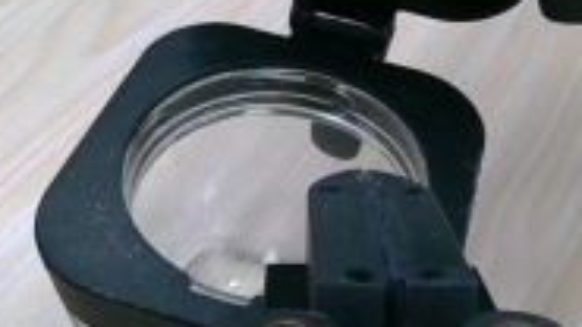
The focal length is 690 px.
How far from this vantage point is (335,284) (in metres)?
0.081

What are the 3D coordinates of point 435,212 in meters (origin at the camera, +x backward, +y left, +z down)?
(-0.099, -0.021, 0.007)

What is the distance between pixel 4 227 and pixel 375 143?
133 mm

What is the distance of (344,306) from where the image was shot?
8.1 centimetres

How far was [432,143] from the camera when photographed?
0.132 m

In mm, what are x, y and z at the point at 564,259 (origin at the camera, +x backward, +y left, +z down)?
(-217, -89, 31)

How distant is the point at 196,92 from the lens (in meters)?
0.141

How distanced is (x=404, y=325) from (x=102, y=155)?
0.229 ft

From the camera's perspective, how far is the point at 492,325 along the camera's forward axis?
0.075 metres

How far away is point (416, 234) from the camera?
92mm

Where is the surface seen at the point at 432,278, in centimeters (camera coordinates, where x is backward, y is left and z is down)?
(-8.3, -1.8, 1.4)

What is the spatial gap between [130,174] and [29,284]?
3.77 inches

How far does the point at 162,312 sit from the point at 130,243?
1.4 cm

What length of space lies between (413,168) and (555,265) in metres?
0.106

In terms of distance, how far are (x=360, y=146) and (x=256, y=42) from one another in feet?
0.102

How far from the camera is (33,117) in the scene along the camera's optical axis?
0.823ft

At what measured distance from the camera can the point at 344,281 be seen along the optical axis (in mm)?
81

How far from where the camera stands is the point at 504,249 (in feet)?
0.717
